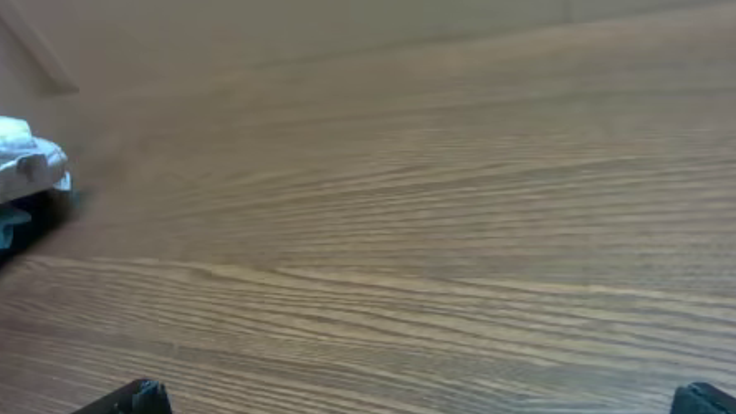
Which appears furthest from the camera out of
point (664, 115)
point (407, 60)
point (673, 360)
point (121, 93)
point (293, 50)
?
point (121, 93)

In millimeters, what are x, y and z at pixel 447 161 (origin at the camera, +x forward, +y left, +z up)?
(435, -66, 37)

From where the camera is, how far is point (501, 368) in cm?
27.1

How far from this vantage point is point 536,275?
310 millimetres

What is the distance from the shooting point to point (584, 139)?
398 millimetres

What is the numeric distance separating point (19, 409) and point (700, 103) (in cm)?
52.7

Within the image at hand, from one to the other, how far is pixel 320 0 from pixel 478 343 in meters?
0.520

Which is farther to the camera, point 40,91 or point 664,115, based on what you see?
point 40,91

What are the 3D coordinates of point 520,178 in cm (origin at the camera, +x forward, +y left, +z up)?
(38.8, -11.3, 2.1)

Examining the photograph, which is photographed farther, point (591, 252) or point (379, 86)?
point (379, 86)

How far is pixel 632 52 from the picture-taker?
0.477 m

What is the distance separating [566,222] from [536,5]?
331mm

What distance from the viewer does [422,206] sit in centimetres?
40.0

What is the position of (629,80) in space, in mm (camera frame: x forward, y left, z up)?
(441, -224, 109)

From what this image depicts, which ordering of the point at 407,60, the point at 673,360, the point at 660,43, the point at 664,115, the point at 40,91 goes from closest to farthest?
the point at 673,360, the point at 664,115, the point at 660,43, the point at 407,60, the point at 40,91

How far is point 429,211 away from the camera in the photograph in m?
0.394

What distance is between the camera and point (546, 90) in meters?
0.471

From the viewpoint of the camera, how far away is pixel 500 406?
25.5 centimetres

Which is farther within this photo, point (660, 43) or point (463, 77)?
point (463, 77)

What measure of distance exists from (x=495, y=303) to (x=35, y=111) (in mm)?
940

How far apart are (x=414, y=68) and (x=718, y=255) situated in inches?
15.70

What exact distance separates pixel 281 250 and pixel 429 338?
15.6 cm

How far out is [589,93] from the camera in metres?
0.445
